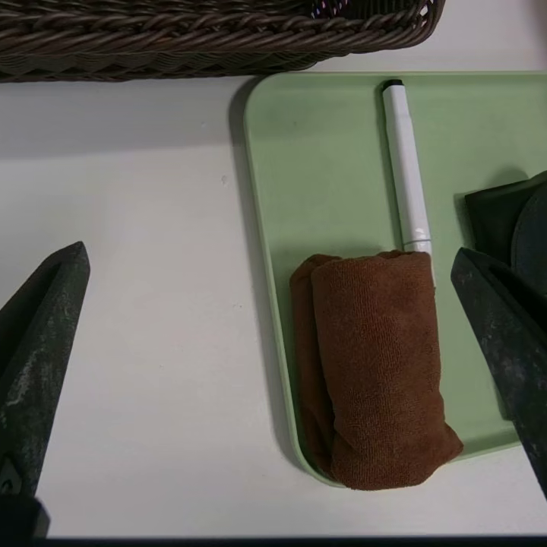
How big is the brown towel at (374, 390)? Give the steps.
True size ≈ 12.4 cm
Endpoints: (351, 259), (391, 487)
Apparent size = √((391 − 351)² + (487 − 259)²) = 231 px
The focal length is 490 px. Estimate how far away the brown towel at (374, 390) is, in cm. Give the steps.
Depth = focal length × true size ÷ apparent size = 490 × 12.4 ÷ 231 = 26.3 cm
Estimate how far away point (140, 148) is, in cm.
30.8
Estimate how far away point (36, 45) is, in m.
0.205
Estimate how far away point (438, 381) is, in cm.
27.6
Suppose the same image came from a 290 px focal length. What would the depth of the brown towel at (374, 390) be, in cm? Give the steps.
Depth = focal length × true size ÷ apparent size = 290 × 12.4 ÷ 231 = 15.6 cm
